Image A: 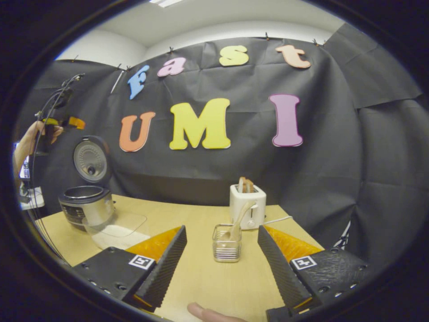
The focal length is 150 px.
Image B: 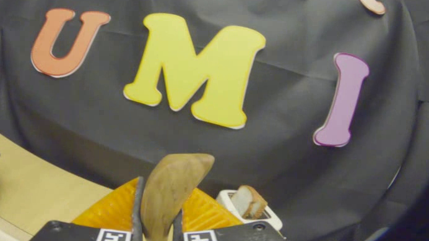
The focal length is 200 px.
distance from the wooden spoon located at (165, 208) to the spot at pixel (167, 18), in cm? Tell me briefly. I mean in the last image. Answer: I get 59.1 cm.
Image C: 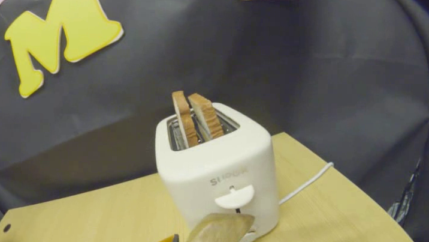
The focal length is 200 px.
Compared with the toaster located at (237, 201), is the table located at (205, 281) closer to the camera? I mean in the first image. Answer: yep
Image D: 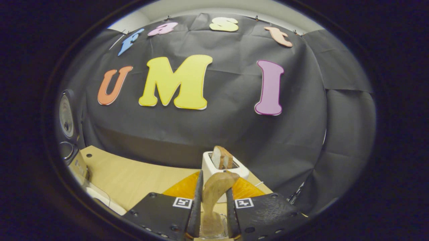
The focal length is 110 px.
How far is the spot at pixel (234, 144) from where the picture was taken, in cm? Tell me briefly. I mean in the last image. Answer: Somewhere near 51.0 cm.
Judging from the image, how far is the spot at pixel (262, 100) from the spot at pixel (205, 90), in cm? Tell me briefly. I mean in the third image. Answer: Estimated: 12.6 cm.
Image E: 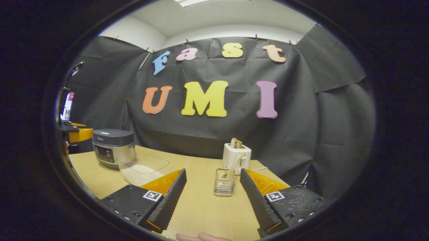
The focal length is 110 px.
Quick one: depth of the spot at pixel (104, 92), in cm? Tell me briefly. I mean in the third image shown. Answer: Roughly 37.0 cm.
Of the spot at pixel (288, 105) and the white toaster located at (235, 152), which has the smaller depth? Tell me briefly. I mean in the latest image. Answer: Pretty sure it's the white toaster located at (235, 152).
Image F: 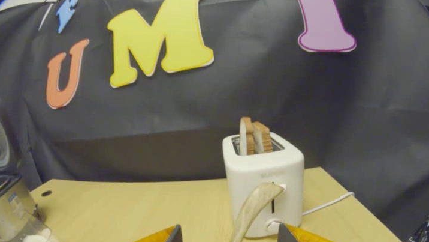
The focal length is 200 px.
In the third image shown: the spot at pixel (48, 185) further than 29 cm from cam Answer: yep
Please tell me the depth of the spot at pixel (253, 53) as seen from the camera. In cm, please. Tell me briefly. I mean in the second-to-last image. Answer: The camera is 70.9 cm from the spot at pixel (253, 53).
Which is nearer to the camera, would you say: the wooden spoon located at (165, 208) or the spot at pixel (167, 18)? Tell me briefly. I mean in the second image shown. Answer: the wooden spoon located at (165, 208)
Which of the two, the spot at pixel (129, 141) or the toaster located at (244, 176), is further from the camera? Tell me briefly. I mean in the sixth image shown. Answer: Probably the spot at pixel (129, 141).
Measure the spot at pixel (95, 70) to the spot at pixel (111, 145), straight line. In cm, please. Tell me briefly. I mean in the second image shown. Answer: That's roughly 26.6 cm.
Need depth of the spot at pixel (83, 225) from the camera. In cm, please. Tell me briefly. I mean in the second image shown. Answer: Estimated at 6.9 cm.
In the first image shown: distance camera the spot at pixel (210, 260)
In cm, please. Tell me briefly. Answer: Roughly 31.8 cm.
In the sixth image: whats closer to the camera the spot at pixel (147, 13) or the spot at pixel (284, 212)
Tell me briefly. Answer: The spot at pixel (284, 212) is the nearer one.
